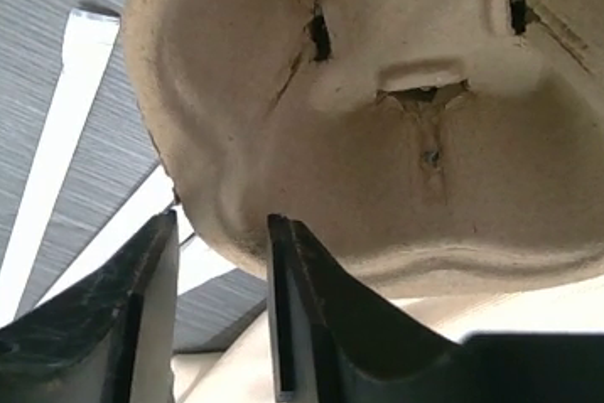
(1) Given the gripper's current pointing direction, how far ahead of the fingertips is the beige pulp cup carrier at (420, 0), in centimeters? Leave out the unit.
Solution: 3.4
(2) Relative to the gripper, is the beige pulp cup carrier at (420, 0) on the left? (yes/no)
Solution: No
